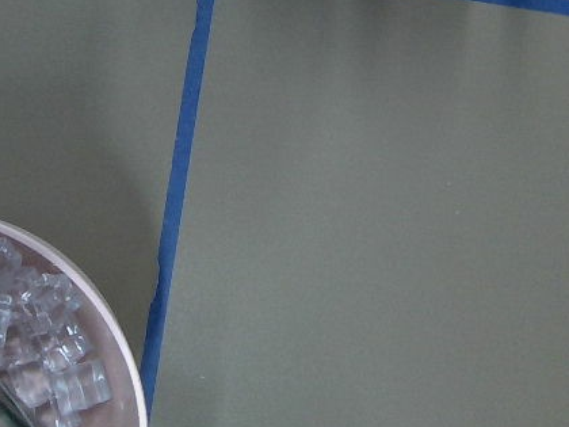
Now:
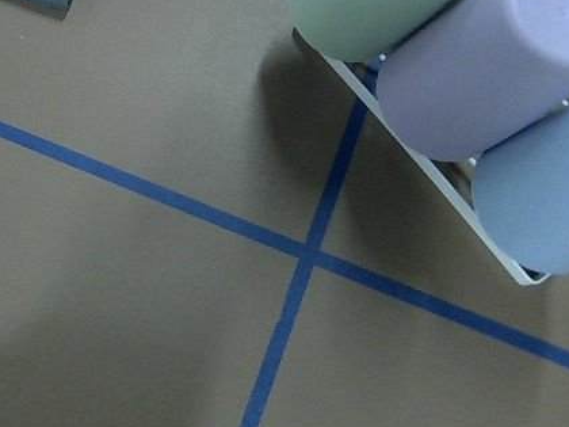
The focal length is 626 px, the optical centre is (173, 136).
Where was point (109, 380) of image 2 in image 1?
[35, 129]
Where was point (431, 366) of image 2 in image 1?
[356, 36]
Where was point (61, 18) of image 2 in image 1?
out of view
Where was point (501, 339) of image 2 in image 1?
out of view
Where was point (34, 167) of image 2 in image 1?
out of view
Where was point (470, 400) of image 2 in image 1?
[399, 59]
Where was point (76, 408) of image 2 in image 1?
[10, 163]
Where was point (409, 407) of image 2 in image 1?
[339, 80]
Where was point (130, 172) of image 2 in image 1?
out of view
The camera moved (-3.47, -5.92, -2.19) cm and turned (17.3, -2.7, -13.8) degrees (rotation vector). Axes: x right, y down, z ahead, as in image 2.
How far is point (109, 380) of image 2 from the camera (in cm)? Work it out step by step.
Same point in image 1: (35, 129)
Lens distortion: small
With the camera's turn undone = (35, 129) rotated by (-17.3, 2.7, 13.8) degrees = (44, 290)
Shift in y = 290 - 380 = -90 px
Pixels from centre = 290 - 136 = 154 px
Depth = (focal length * move down - pixels from centre * move ahead) / shift = (626 * (-5.92) - 154 * (-2.19)) / (-90) = (-3705.92 - (-337.26)) / (-90) = -3368.66 / (-90) = 37.4 cm
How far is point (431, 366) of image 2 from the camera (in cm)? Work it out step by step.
Same point in image 1: (356, 36)
Lens distortion: small
With the camera's turn undone = (356, 36) rotated by (-17.3, 2.7, 13.8) degrees = (386, 276)
Shift in y = 276 - 366 = -90 px
Pixels from centre = 276 - 136 = 140 px
Depth = (focal length * move down - pixels from centre * move ahead) / shift = (626 * (-5.92) - 140 * (-2.19)) / (-90) = (-3705.92 - (-306.6)) / (-90) = -3399.32 / (-90) = 37.8 cm
